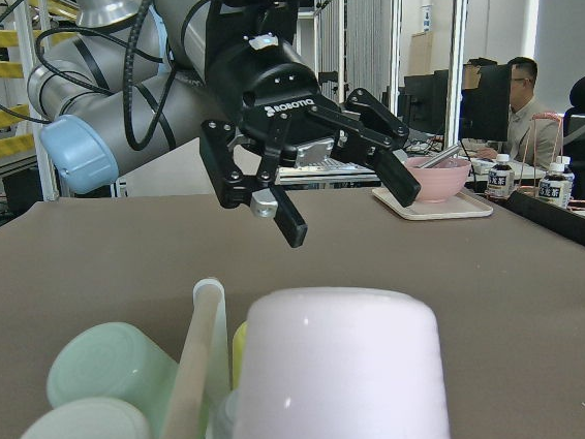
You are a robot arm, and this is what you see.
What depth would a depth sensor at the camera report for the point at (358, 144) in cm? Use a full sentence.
The point at (358, 144) lies at roughly 31.6cm from the camera.
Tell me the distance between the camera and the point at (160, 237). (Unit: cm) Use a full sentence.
The estimated depth of the point at (160, 237) from the camera is 101.0cm.
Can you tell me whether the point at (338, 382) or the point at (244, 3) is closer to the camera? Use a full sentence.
Depth-wise, of the point at (338, 382) and the point at (244, 3), the nearer is the point at (338, 382).
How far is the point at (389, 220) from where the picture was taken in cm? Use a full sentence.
The point at (389, 220) sits 108.3cm from the camera.
